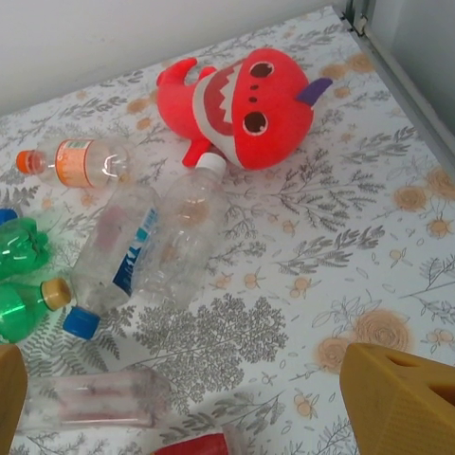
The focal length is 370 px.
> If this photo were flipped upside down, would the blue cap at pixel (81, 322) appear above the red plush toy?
yes
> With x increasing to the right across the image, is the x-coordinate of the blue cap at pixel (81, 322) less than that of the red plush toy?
yes
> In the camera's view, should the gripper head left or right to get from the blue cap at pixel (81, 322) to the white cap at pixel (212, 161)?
right
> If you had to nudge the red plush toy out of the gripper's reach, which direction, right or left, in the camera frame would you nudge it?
right
